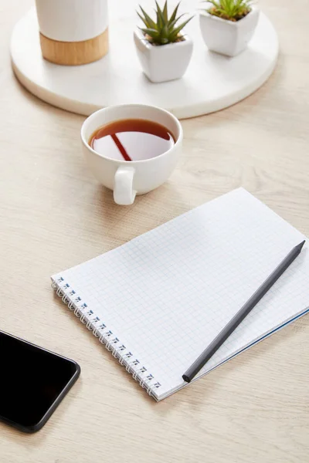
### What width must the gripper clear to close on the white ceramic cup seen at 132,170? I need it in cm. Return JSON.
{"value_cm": 9.5}

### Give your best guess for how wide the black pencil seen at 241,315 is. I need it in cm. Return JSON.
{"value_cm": 0.7}

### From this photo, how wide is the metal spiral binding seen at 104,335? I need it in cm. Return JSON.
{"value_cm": 1.1}

